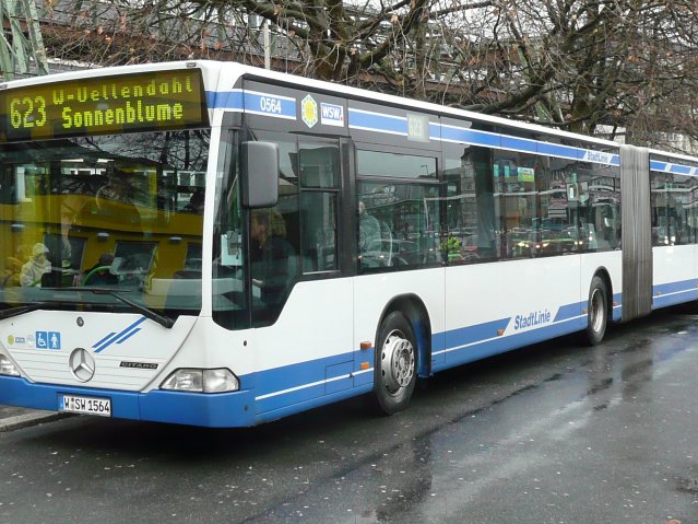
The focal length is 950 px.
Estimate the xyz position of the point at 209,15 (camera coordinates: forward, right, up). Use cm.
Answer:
(1415, -209, 367)

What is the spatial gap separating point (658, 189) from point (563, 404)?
789cm

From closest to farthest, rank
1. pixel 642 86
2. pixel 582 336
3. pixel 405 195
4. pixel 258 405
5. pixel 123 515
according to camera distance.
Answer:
pixel 123 515
pixel 258 405
pixel 405 195
pixel 582 336
pixel 642 86

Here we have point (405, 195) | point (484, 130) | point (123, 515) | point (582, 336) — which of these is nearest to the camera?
point (123, 515)

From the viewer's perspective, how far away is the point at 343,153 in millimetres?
7838

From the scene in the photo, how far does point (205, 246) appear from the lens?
6.39 meters

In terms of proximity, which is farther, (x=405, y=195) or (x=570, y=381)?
(x=570, y=381)

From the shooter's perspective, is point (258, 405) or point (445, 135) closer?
point (258, 405)

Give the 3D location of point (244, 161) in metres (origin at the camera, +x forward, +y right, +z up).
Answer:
(6.49, -0.72, 0.69)

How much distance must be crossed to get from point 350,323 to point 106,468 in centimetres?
222

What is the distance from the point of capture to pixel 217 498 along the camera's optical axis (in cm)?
603

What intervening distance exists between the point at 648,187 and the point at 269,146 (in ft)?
34.7

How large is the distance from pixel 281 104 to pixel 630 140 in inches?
765

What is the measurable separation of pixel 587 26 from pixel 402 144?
10144 millimetres

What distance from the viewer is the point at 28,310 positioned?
23.3ft

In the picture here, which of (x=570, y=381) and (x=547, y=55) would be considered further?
(x=547, y=55)

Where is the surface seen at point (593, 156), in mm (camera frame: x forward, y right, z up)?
(13594, 3514, 1506)

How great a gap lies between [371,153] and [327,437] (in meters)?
2.43

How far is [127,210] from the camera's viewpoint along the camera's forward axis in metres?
6.73

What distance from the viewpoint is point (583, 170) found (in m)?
13.2

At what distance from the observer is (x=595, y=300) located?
44.6 feet

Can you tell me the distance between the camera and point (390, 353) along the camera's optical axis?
27.5 feet

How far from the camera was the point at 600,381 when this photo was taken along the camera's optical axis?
10456mm
